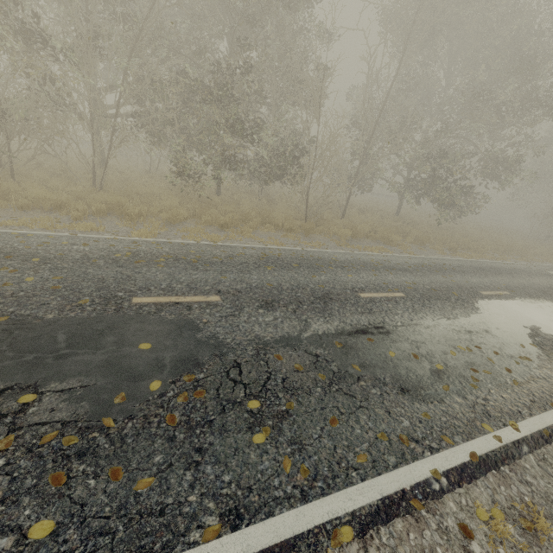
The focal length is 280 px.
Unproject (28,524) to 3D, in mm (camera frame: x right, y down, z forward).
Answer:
(-1827, 1827, 2033)

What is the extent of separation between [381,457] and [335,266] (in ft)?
19.6

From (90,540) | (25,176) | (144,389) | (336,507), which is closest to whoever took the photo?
(90,540)

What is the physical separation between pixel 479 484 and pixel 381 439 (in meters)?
1.18

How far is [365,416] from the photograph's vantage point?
11.6 feet

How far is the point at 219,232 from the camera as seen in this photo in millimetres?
10383

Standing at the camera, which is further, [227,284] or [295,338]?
[227,284]

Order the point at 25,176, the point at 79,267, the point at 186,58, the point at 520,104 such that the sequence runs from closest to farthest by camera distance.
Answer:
the point at 79,267 < the point at 25,176 < the point at 186,58 < the point at 520,104

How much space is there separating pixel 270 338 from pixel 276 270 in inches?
119

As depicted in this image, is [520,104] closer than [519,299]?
No

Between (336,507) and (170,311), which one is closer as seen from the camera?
(336,507)

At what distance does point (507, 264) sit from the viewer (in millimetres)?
14438

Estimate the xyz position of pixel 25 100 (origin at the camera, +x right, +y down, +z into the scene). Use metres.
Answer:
(-9.04, -6.33, 9.95)

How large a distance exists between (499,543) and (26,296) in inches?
261

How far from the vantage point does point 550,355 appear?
6.04m

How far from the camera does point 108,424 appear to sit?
9.07 feet

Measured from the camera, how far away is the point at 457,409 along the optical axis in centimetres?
400

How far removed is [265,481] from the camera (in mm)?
2631

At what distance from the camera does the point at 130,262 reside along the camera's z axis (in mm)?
6082

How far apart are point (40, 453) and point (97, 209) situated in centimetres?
866

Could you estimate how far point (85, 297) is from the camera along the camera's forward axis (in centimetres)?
454

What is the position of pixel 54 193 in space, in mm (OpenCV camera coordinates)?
(-7865, -2947, 9773)
